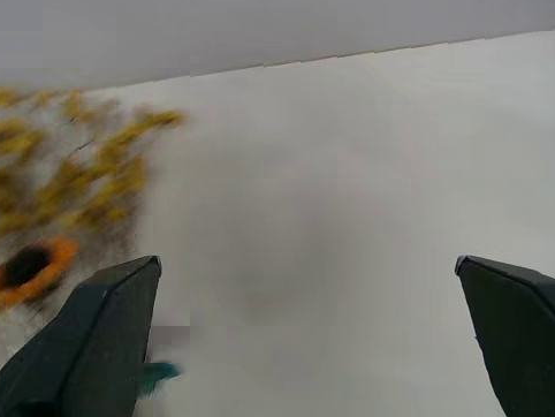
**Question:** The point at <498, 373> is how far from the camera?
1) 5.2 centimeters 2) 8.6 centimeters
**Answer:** 2

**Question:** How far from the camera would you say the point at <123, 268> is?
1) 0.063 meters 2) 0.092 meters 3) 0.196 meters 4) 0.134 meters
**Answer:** 2

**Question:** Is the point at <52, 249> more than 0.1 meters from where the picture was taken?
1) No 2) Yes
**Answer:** 2

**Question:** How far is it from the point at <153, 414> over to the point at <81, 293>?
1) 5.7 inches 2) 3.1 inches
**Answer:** 1

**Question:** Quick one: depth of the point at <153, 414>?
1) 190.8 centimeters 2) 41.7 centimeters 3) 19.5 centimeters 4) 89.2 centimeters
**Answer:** 3

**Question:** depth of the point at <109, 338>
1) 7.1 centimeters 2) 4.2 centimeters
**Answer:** 1

